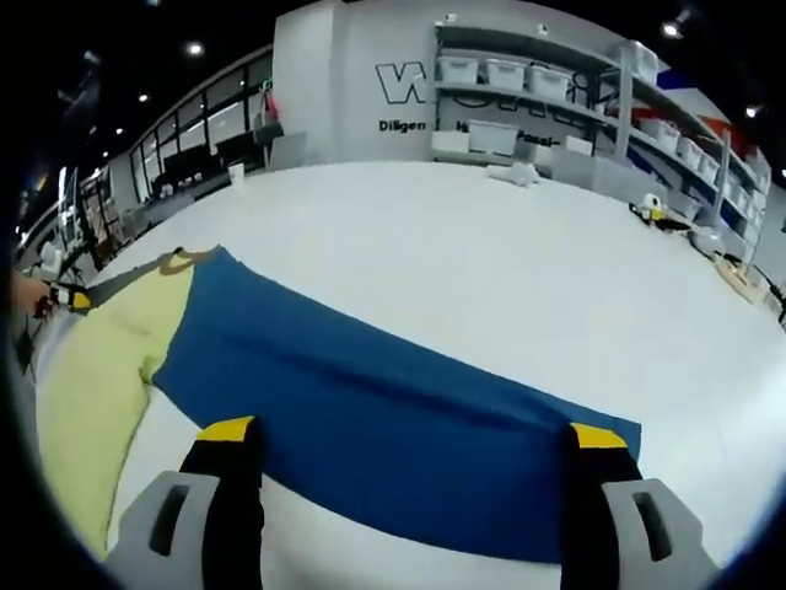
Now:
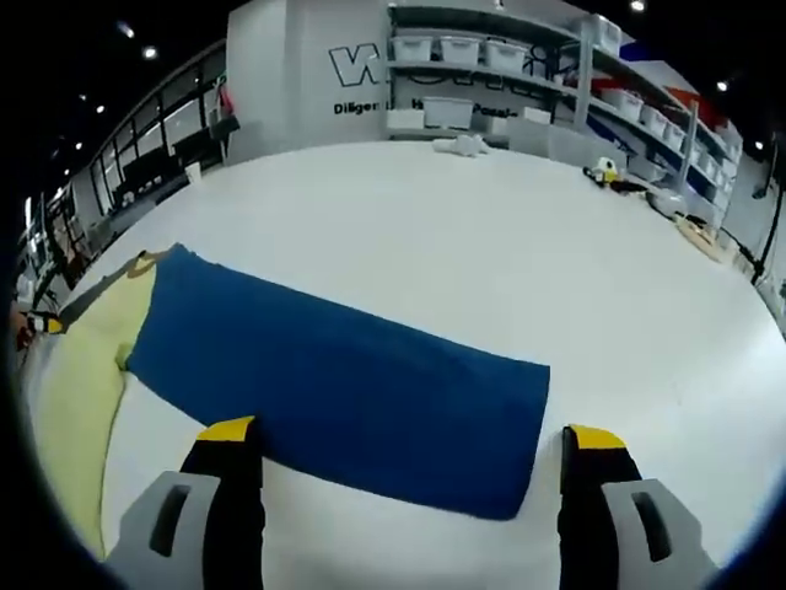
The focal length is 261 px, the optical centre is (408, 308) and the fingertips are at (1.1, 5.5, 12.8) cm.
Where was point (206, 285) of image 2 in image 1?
[244, 294]
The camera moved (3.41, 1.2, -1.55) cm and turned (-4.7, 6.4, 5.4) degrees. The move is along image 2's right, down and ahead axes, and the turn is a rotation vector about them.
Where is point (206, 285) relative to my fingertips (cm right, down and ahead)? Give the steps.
Match in image 1: (244, 294)
Lens distortion: too large to triangulate
Depth ≈ 19.2 cm
Right of the camera ≈ -19.0 cm
Down from the camera ≈ -2.1 cm
Offset = (right, down, depth) - fingertips = (-19.0, -2.1, 19.2) - (1.1, 5.5, 12.8) = (-20.1, -7.6, 6.4) cm
Would the fingertips close on that exact spot? no
